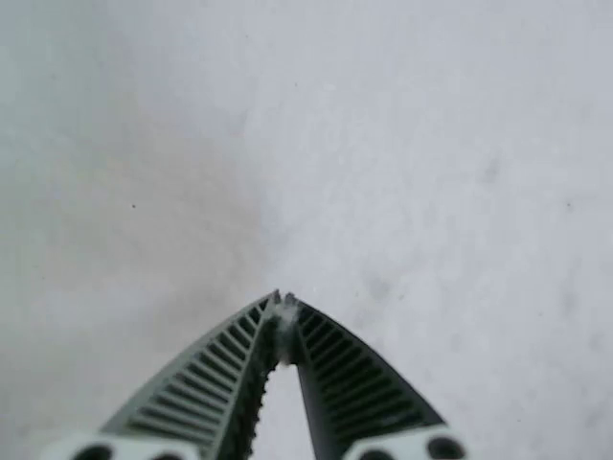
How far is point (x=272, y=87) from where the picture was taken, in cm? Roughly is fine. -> 15 centimeters
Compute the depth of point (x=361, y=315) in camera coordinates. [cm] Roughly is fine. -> 15 centimeters
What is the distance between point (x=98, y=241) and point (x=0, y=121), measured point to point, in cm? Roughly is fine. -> 5 centimeters
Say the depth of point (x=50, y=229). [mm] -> 143 millimeters
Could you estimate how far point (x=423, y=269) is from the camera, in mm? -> 149 millimeters
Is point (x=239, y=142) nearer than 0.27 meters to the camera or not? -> yes
